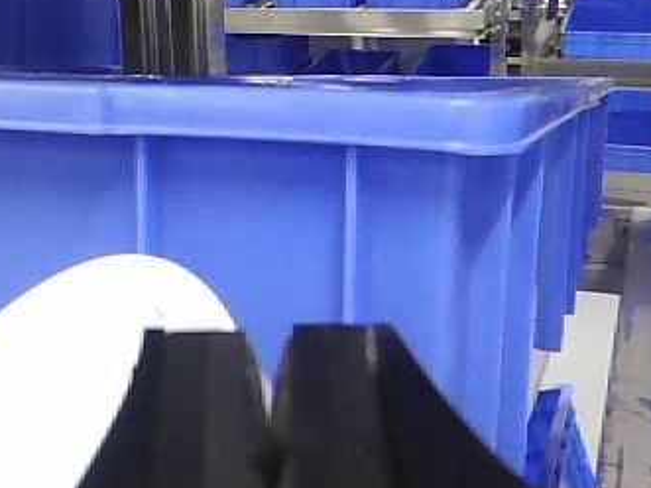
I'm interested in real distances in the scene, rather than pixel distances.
Question: How much is the distance from the spot at (339, 286) to the spot at (392, 121)? A rough figure will do.
Answer: 2 inches

Question: What is the true 3D distance from the spot at (260, 227) to the spot at (225, 447)? A rough figure will do.
Answer: 9 inches

Question: The spot at (225, 447) is how far from the camera? A rough figure will do.
Answer: 4 inches

